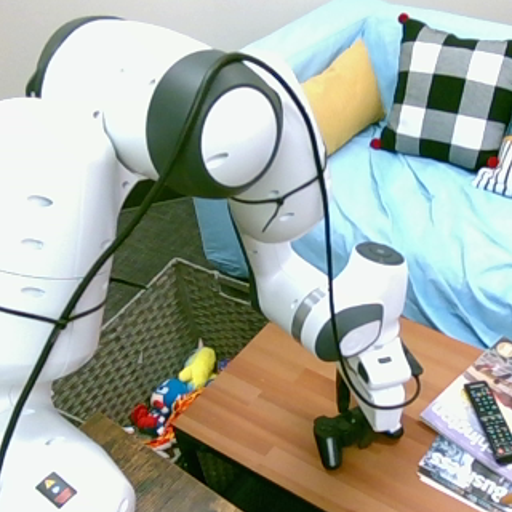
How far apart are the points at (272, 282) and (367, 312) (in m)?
0.135
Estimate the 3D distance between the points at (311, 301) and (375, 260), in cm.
10.2
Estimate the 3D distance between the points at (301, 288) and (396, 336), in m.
0.171
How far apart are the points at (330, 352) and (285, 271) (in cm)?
12.9
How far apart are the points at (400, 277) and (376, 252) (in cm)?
4.7
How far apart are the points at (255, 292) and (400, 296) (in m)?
0.201
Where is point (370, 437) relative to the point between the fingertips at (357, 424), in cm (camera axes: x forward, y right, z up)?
-5.2, 2.0, -1.4
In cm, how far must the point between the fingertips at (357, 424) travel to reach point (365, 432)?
5.8
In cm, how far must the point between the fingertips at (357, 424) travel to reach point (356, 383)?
11.3
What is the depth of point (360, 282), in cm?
85.6
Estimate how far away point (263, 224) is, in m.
0.659
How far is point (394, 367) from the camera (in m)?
0.936
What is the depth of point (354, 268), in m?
0.867
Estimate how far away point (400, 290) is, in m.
0.895
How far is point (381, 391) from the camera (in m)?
0.938
